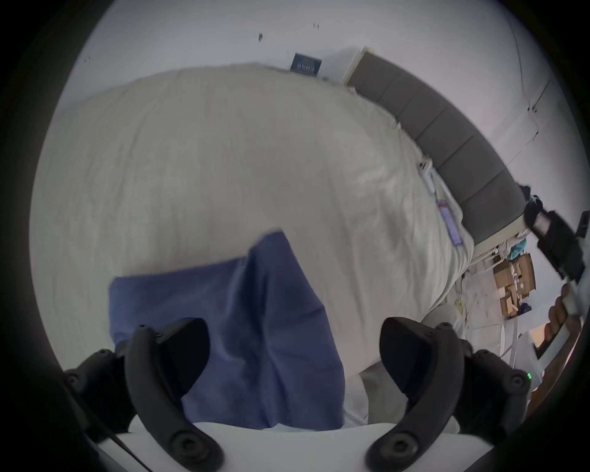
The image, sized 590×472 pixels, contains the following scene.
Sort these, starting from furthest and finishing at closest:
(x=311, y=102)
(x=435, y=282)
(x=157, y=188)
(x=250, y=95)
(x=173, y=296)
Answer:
(x=311, y=102) → (x=250, y=95) → (x=435, y=282) → (x=157, y=188) → (x=173, y=296)

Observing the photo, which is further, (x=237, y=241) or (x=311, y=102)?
(x=311, y=102)

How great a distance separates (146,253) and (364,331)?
0.302 m

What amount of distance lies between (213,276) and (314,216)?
0.538 feet

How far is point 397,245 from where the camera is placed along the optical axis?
0.980 feet

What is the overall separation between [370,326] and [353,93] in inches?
38.28

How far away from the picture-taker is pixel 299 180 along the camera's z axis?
0.916 feet

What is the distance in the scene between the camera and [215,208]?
21.1cm

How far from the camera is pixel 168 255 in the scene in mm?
168

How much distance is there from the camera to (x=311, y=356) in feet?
0.570

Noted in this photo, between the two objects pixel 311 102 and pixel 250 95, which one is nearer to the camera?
pixel 250 95

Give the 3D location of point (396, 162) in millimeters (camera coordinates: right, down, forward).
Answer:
(307, -225, 439)

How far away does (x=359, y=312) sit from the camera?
0.220 metres

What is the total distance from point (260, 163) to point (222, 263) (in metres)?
0.171

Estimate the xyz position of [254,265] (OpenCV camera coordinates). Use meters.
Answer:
(-0.048, 0.034, 0.199)

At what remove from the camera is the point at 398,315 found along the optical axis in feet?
0.787

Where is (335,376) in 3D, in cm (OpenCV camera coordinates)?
(5.0, 17.6, 16.9)

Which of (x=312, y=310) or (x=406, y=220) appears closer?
(x=312, y=310)

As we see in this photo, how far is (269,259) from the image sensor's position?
0.676 feet

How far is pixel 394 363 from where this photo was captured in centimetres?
6.4

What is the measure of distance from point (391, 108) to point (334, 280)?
86.3cm

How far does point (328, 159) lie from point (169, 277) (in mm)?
337

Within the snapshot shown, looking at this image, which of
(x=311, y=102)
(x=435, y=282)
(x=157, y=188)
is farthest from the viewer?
(x=311, y=102)
